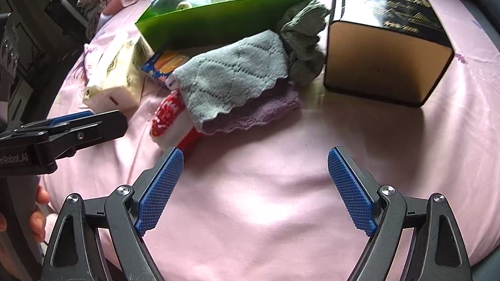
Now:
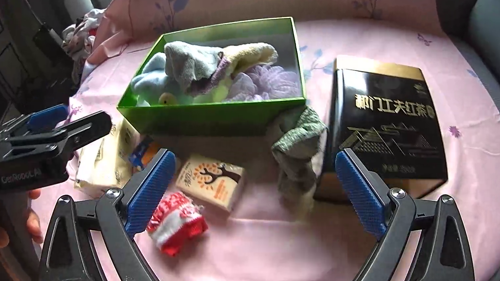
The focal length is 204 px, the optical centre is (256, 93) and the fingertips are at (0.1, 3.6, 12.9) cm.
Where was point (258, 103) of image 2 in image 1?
out of view
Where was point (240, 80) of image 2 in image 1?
out of view
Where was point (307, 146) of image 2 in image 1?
[313, 18]
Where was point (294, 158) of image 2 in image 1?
[302, 34]
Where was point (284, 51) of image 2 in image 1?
out of view
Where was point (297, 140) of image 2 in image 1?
[304, 13]
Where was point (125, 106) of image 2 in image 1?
[143, 20]
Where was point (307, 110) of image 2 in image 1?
[313, 1]
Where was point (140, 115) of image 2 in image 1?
[157, 30]
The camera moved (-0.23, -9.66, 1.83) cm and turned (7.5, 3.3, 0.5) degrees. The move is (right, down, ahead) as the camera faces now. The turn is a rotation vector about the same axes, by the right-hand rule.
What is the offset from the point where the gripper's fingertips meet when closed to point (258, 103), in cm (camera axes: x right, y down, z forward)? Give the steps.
Match in image 1: out of view, so can't triangulate
Estimated depth ≈ 22.2 cm
Right of the camera = (x − centre x) × depth / focal length = (258 − 256) × 22.2 / 204 = 0.2 cm
Down from the camera = (y − centre y) × depth / focal length = (103 − 93) × 22.2 / 204 = 1.1 cm
Offset = (right, down, depth) − fingertips = (0.2, 1.1, 22.2) − (0.1, 3.6, 12.9) = (0.1, -2.5, 9.3) cm
If I closed now, would that point be between the fingertips? no
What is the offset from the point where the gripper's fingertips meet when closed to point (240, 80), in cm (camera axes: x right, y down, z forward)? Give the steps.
Match in image 1: out of view, so can't triangulate
Estimated depth ≈ 28.6 cm
Right of the camera = (x − centre x) × depth / focal length = (240 − 256) × 28.6 / 204 = -2.2 cm
Down from the camera = (y − centre y) × depth / focal length = (80 − 93) × 28.6 / 204 = -1.8 cm
Offset = (right, down, depth) − fingertips = (-2.2, -1.8, 28.6) − (0.1, 3.6, 12.9) = (-2.3, -5.4, 15.7) cm
If I closed now, would that point be between the fingertips? no
